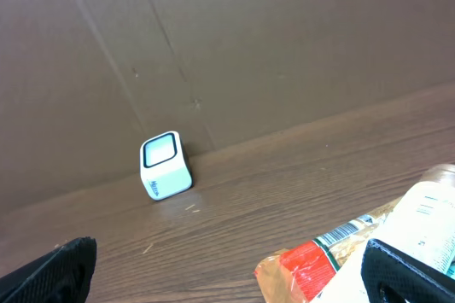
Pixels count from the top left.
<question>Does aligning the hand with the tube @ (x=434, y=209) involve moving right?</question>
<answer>Yes</answer>
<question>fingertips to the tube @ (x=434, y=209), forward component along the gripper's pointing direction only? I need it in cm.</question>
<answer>Roughly 11.3 centimetres</answer>
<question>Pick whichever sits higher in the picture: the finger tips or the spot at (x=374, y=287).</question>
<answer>The finger tips</answer>
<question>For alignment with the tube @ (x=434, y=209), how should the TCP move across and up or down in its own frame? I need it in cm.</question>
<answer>16.8 centimetres to the right / 6.3 centimetres down</answer>
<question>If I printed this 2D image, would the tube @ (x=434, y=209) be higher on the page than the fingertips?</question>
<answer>Yes</answer>
